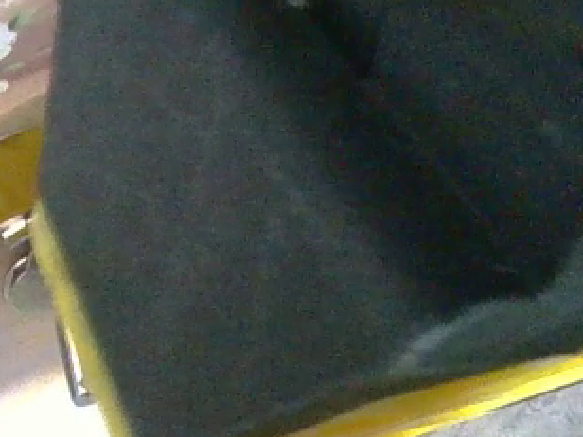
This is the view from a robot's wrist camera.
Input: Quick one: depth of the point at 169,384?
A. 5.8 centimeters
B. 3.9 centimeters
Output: A
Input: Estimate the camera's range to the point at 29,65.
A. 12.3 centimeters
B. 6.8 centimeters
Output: A
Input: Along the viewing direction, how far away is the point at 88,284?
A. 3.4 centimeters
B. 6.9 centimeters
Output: B
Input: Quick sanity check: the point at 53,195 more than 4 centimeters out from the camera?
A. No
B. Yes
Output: B
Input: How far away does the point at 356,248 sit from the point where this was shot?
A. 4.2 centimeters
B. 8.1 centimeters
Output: A
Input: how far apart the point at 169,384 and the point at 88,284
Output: 1.6 centimeters
